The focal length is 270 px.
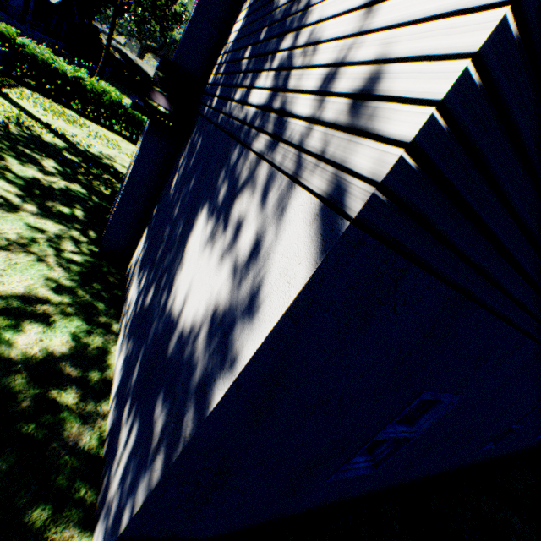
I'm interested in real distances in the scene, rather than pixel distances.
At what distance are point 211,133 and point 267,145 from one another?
74.3 inches

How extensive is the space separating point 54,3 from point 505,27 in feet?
152

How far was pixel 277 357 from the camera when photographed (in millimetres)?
1486

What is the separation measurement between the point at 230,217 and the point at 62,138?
474 inches

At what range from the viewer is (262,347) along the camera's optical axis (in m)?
1.39

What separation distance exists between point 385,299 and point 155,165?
17.3ft

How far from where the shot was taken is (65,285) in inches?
183

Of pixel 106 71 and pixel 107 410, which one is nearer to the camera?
pixel 107 410

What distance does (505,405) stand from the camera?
4277 mm

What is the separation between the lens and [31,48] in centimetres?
1342

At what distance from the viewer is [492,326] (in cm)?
231

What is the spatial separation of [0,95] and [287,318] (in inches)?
616

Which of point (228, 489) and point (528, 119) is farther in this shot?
point (228, 489)

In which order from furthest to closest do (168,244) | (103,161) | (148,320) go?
(103,161) > (168,244) > (148,320)

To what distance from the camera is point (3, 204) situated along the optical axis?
544cm

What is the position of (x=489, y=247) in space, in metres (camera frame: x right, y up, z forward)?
(1.30, 0.14, 1.61)

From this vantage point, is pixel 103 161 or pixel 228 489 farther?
pixel 103 161

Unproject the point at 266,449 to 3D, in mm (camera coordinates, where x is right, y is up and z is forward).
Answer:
(-29, -1383, 2092)

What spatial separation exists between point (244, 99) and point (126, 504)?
3.79 metres

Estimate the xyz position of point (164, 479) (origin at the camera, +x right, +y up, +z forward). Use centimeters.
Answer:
(-71, -139, 180)

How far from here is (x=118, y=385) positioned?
11.1ft

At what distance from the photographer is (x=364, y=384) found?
81.1 inches

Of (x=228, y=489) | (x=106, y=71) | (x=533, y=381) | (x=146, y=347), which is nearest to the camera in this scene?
(x=228, y=489)
